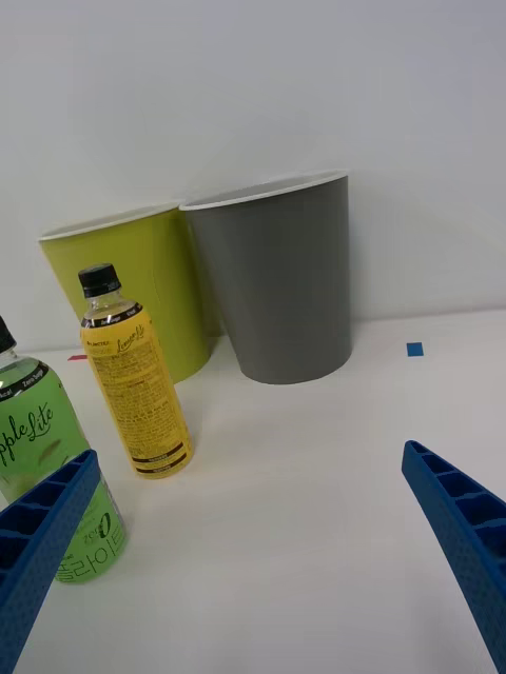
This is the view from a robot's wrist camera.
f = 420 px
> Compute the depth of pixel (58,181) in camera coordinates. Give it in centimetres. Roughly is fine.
64cm
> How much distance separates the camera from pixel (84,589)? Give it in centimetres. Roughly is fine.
31cm
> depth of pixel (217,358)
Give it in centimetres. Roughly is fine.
63cm
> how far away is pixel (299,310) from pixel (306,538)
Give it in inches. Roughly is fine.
10in
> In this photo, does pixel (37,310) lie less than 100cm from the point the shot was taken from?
yes
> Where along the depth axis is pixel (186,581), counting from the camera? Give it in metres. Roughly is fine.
0.30m
